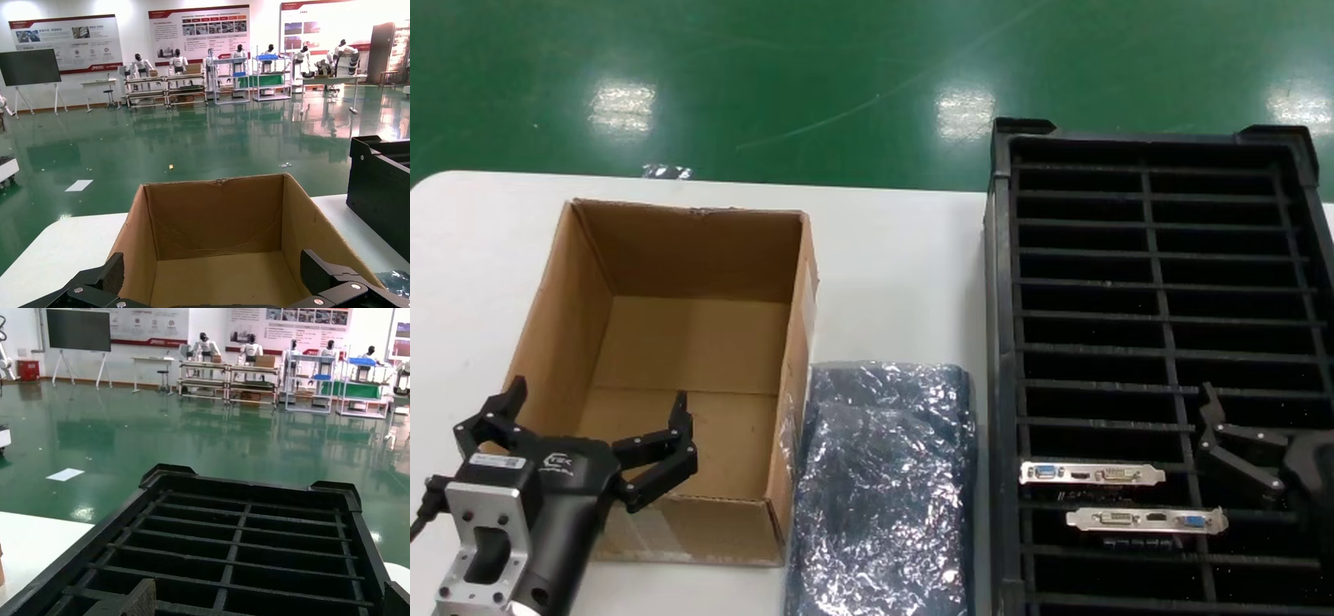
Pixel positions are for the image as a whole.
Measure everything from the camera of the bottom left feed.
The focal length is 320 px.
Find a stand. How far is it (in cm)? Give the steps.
Pixel: (76, 331)
Edge pixels: (50, 348), (111, 348)
Apparent size = 111 - 50 = 61 px
True size ≈ 127.4 cm
Depth = focal length * true size / apparent size = 320 * 127.4 / 61 = 668.3 cm
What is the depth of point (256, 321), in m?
6.311
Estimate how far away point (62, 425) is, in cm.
406.9
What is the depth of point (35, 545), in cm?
57.3
